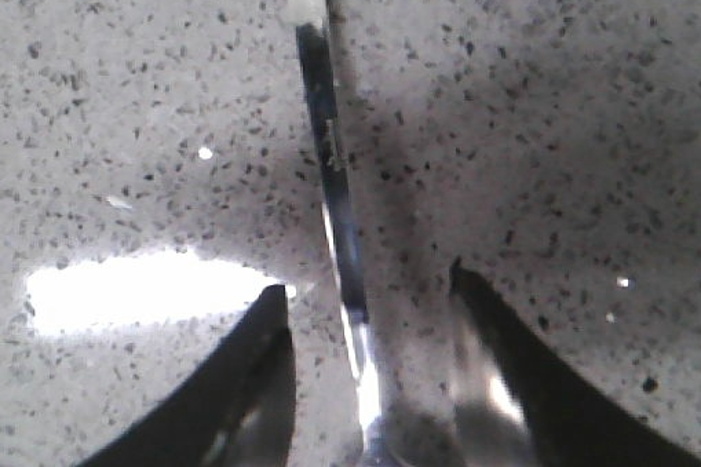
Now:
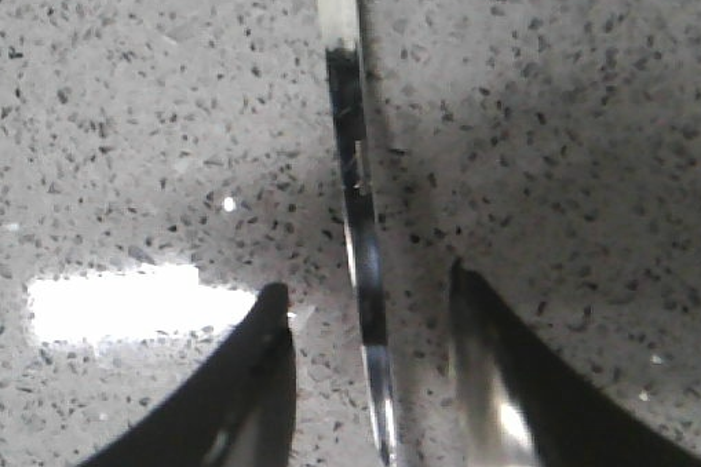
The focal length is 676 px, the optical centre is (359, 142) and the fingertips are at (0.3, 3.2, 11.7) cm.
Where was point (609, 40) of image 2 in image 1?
out of view
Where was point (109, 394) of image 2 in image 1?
[95, 342]
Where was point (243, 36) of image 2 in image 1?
out of view
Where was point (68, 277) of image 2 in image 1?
[48, 230]
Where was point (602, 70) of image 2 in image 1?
[559, 2]
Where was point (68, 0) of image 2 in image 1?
out of view
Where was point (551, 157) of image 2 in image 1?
[514, 91]
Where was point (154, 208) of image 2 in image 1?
[130, 158]
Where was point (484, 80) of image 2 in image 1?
[446, 17]
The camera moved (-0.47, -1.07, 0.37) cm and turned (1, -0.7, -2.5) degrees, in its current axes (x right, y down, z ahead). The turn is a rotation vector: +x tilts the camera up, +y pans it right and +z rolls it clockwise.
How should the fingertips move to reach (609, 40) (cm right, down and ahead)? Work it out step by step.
In image 1: out of view, so can't triangulate
Estimated depth ≈ 14.2 cm
Right of the camera = (x - centre x) * depth / focal length = (609 - 359) * 14.2 / 676 = 5.3 cm
Down from the camera = (y - centre y) * depth / focal length = (40 - 142) * 14.2 / 676 = -2.1 cm
Offset = (right, down, depth) - fingertips = (5.3, -2.1, 14.2) - (0.3, 3.2, 11.7) = (5.0, -5.3, 2.5) cm
Is that point where the fingertips would close? no
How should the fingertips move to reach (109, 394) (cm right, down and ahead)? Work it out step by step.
In image 1: (95, 342)
Lens distortion: small
Without the rotation = (95, 342) rotated by (-1, 0.7, 2.5) degrees = (94, 342)
Parallax in y = 342 - 394 = -52 px
Pixels from centre = 342 - 142 = 200 px
Depth = (focal length * move down - pixels from centre * move ahead) / parallax = (676 * (-1.07) - 200 * 0.37) / (-52) = (-723.32 - 74) / (-52) = -797.32 / (-52) = 15.3 cm
Right of the camera = (x - centre x) * depth / focal length = (109 - 359) * 15.3 / 676 = -5.7 cm
Down from the camera = (y - centre y) * depth / focal length = (394 - 142) * 15.3 / 676 = 5.7 cm
Offset = (right, down, depth) - fingertips = (-5.7, 5.7, 15.3) - (0.3, 3.2, 11.7) = (-6.0, 2.5, 3.6) cm
Is that point where the fingertips would close? no
